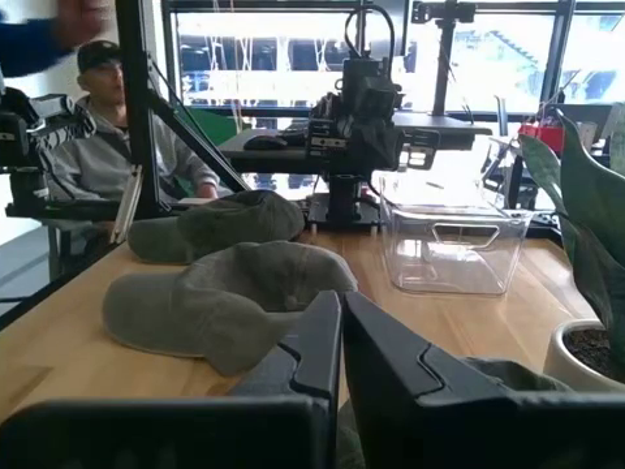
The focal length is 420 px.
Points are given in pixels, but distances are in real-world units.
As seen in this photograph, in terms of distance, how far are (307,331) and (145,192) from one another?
2.485ft

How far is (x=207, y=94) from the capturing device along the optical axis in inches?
143.28

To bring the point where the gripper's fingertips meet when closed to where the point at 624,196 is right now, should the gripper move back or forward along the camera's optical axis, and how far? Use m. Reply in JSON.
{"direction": "forward", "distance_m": 0.123}

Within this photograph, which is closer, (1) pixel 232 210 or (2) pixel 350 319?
(2) pixel 350 319

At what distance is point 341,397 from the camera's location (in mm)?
353

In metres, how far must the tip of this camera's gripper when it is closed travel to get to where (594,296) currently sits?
0.243

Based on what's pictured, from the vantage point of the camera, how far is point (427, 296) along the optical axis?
0.537m

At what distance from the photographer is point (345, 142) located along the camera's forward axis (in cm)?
58.8

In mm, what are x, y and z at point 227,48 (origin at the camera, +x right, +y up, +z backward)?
(-715, 1553, -3504)

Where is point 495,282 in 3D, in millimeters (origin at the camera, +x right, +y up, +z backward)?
(232, -60, -537)

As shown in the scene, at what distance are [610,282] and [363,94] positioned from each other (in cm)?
40.6

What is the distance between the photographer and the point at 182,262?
608 millimetres

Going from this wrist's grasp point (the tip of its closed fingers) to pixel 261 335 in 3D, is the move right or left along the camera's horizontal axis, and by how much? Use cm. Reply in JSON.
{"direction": "left", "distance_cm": 5.4}

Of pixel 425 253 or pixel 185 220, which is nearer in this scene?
pixel 425 253

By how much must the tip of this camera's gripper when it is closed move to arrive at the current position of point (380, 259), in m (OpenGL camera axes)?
(0.096, -0.020, -0.537)

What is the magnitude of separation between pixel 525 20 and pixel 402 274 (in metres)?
3.708

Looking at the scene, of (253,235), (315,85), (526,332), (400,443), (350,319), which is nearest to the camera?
(400,443)

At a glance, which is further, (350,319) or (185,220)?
(185,220)

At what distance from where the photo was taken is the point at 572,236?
0.277 m

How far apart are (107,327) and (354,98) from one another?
44.4 centimetres

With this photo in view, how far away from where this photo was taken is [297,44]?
3.403 m

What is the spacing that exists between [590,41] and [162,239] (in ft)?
13.186

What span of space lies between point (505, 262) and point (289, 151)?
2.738 ft

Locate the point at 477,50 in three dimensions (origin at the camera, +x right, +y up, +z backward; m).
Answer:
(1.361, 1.524, -3.493)

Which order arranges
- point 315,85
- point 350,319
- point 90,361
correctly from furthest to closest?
point 315,85, point 90,361, point 350,319

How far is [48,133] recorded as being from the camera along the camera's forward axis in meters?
0.838

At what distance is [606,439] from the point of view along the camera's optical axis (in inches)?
1.41
